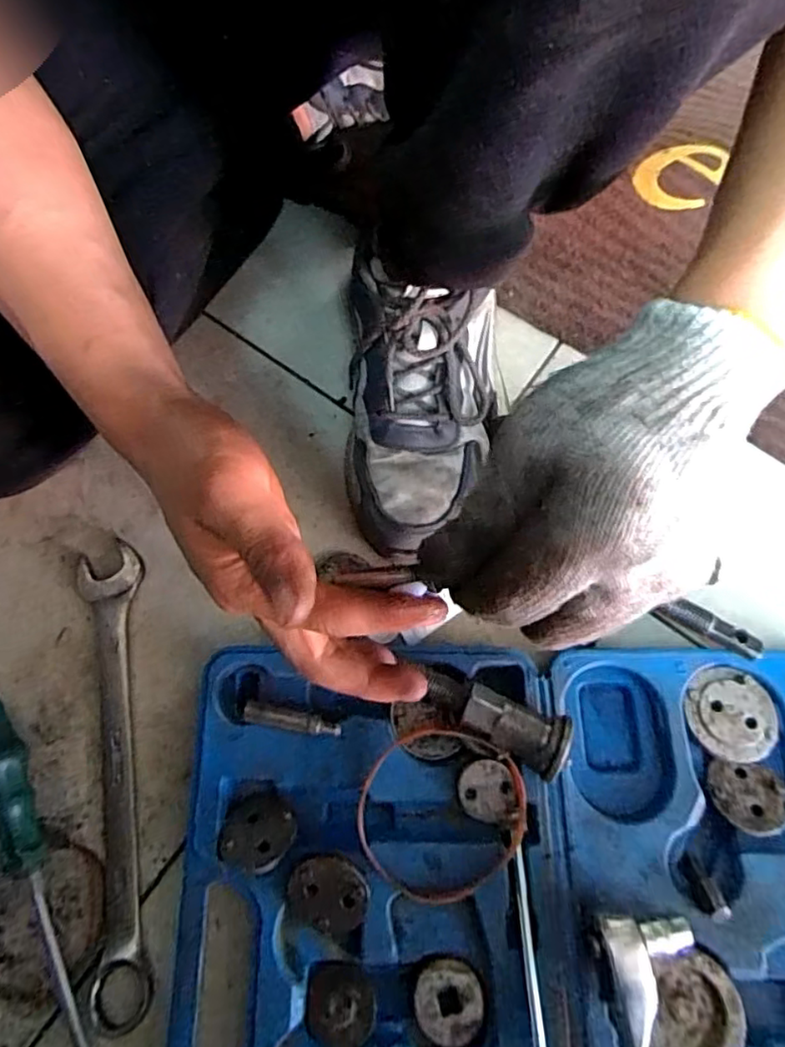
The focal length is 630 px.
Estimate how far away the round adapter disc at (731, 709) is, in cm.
35.8
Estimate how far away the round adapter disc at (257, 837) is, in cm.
33.5
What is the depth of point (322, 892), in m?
0.314
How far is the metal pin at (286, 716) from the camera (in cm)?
35.1
